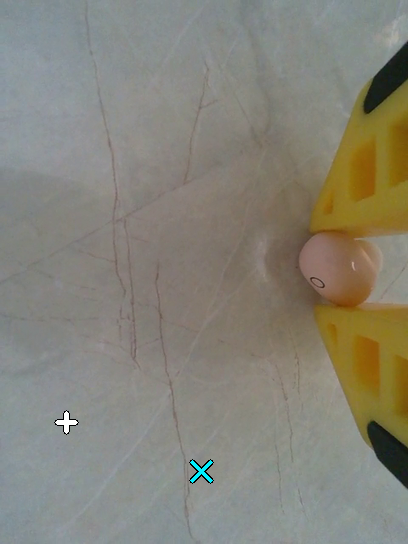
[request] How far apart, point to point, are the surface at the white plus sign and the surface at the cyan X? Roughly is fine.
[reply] About 3cm
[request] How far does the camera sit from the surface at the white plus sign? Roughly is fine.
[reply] About 6cm
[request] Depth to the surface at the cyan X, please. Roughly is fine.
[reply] About 8cm
